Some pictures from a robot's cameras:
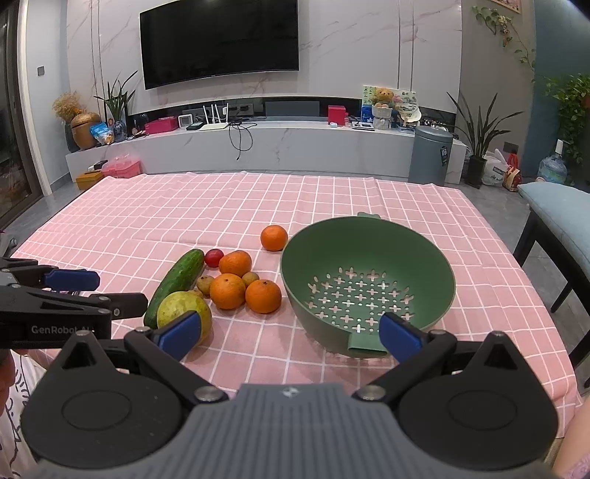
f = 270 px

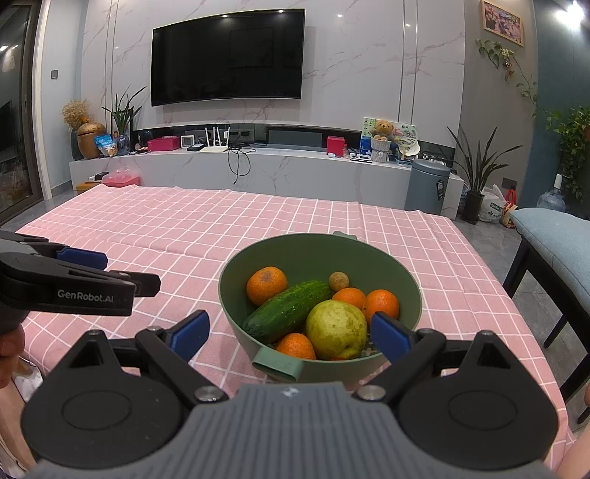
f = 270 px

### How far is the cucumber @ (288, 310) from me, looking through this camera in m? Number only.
0.25

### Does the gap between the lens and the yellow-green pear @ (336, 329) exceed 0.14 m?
yes

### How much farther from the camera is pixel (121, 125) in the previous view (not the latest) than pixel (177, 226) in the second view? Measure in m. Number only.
1.32

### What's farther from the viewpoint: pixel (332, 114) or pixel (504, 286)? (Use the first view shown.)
pixel (332, 114)

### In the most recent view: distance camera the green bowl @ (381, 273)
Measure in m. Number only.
0.30

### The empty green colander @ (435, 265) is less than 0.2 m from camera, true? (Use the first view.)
no

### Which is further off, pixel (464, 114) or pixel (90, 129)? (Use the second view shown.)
pixel (90, 129)

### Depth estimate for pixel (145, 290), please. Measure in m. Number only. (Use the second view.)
0.18

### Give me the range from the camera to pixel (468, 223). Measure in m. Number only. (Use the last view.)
1.69

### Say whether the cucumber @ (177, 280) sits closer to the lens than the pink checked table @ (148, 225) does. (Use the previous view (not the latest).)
yes

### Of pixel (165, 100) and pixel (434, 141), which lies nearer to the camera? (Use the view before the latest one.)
pixel (434, 141)

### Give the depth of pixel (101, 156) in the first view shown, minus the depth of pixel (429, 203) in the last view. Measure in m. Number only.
0.45

